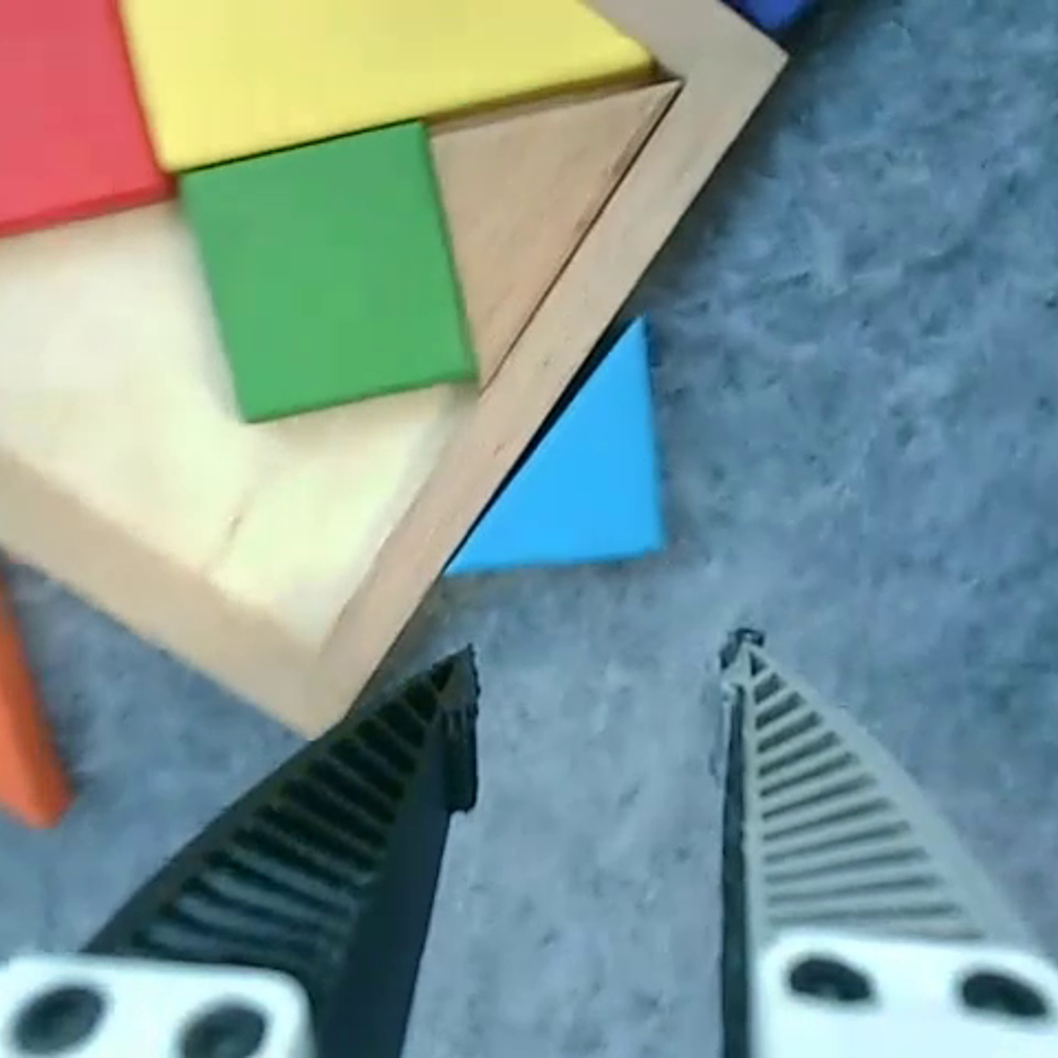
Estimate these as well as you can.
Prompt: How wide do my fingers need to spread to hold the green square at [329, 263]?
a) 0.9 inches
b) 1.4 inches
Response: b

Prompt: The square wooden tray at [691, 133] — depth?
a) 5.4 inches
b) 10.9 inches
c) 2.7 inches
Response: a

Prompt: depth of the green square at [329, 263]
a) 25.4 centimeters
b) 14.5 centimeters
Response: b

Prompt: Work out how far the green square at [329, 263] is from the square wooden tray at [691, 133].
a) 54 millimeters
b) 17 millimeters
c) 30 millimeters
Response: a

